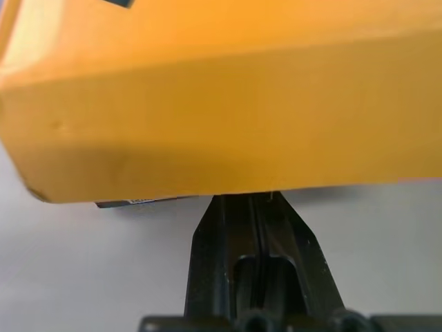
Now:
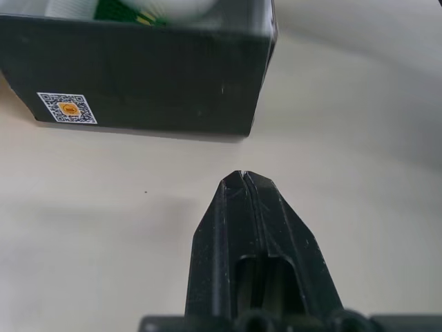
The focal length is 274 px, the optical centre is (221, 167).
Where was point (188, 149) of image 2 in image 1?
hidden
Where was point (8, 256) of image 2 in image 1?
out of view
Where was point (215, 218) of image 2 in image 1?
on the gripper
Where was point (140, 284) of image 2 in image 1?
out of view
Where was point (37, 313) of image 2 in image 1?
out of view
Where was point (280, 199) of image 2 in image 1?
on the gripper
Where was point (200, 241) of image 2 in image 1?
on the gripper
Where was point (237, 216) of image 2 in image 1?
on the gripper
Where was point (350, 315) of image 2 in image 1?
on the gripper
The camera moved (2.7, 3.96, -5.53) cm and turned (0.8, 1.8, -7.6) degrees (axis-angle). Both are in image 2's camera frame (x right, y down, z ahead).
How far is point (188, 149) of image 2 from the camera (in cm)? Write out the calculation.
In image 1: hidden, so can't triangulate
Depth: about 16.1 cm
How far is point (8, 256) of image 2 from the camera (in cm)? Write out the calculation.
In image 1: out of view, so can't triangulate
Depth: about 12.1 cm
